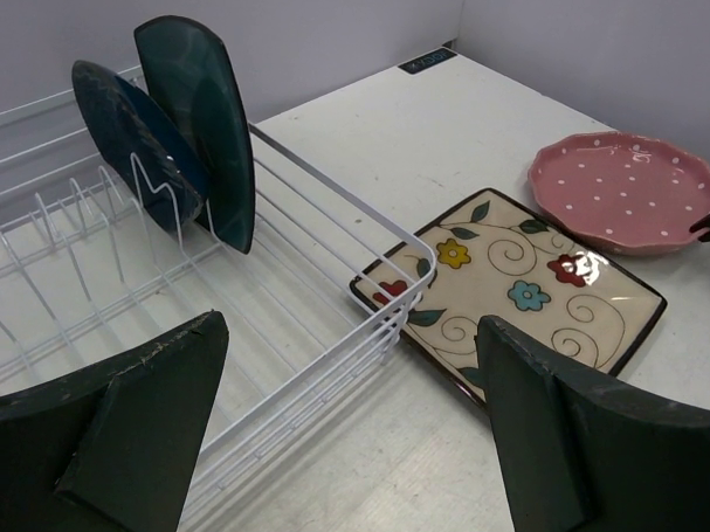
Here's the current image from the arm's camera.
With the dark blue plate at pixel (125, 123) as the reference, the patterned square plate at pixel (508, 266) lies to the right in the picture.
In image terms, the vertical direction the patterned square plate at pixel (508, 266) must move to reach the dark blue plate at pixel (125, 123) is up.
